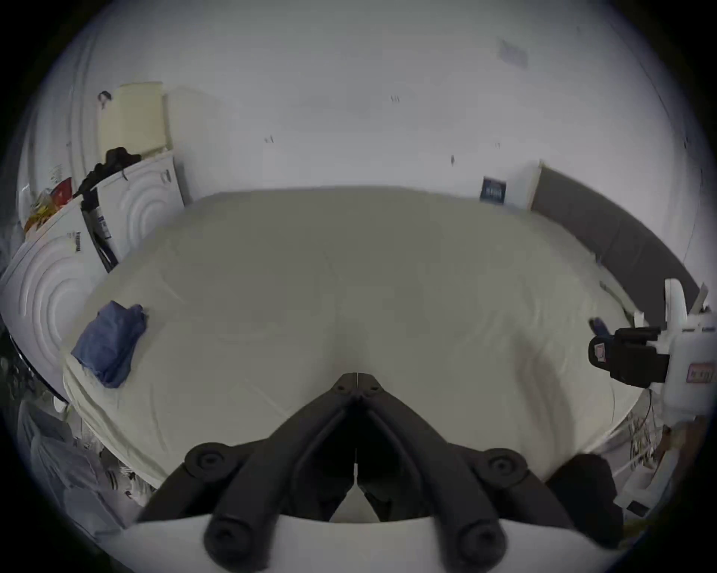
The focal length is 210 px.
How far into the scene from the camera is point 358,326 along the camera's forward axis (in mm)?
321

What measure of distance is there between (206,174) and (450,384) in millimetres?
1496

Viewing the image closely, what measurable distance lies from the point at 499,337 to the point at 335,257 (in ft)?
1.185

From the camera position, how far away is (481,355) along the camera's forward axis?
0.283 meters

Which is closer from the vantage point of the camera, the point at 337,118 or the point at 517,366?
the point at 517,366

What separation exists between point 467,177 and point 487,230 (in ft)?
1.940

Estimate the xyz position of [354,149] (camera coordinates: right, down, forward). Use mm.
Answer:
(-20, -699, 924)

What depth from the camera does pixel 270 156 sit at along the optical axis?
0.924m

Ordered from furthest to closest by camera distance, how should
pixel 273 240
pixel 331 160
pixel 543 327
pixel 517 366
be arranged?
pixel 331 160, pixel 273 240, pixel 543 327, pixel 517 366

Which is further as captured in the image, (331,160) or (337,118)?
(331,160)

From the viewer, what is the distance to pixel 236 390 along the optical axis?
22.7 cm

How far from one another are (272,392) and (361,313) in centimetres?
18.3

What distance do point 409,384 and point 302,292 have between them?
0.775 feet

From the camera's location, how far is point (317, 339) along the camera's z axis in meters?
0.301

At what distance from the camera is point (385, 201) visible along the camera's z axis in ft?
2.571

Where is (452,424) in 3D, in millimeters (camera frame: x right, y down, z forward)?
(114, 168, 208)

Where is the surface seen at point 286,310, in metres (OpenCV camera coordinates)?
(-0.120, 0.038, 0.339)

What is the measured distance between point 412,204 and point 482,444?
779 mm

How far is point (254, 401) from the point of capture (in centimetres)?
22.0

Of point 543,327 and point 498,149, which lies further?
point 498,149

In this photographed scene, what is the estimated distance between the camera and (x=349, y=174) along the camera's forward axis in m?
1.009

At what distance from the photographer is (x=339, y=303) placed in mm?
355

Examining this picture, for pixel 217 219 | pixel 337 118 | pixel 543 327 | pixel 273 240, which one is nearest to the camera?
pixel 543 327
